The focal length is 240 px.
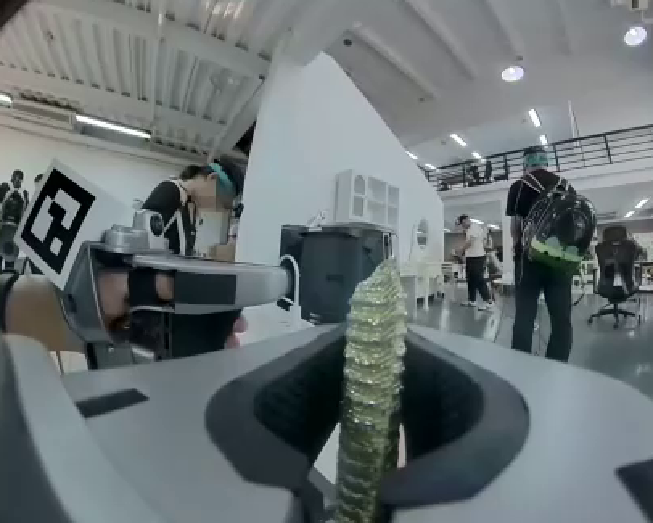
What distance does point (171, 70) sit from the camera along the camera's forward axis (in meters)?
1.874

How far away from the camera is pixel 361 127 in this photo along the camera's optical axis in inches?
117.73

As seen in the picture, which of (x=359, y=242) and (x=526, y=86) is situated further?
(x=526, y=86)

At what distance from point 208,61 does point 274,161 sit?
141.8cm

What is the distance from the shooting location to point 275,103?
1.546 metres

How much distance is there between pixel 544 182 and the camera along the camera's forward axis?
1.028m

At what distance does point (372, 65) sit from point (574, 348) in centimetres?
626.4

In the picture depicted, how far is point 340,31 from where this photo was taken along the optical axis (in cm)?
114.3

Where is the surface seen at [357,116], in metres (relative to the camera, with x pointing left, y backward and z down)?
(-0.381, -2.950, -2.000)

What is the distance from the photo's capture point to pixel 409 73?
4329 mm

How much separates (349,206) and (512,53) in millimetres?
5790

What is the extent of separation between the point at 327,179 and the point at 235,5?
1.915m

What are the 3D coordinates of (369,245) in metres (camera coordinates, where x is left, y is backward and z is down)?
(-0.260, -1.483, -0.095)

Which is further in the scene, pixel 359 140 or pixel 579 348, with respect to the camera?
pixel 359 140

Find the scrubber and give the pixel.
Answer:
(369, 395)

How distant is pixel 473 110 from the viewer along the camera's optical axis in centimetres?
471.8

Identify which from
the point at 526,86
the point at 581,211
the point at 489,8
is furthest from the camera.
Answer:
the point at 526,86

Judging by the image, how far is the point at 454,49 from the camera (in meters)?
3.575
